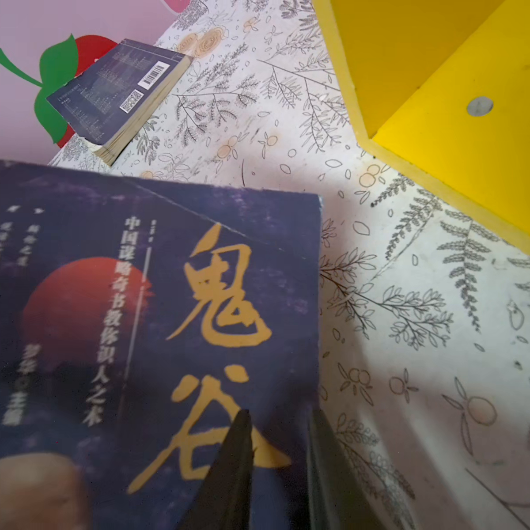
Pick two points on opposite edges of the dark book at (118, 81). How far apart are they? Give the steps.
Real size: about 13.0 cm
Edge pixels: (77, 133), (148, 45)
Size in pixels = sqrt((148 - 77)^2 + (133 - 45)^2) = 113 px
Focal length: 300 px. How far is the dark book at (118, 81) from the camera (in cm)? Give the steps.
Distance from the camera = focal length * real size / size in pixels = 300 * 13.0 / 113 = 34.5 cm
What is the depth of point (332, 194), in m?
0.164
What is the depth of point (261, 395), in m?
0.096
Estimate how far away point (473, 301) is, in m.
0.115
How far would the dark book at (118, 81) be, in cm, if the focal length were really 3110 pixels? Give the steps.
Distance from the camera = focal length * real size / size in pixels = 3110 * 13.0 / 113 = 357.8 cm
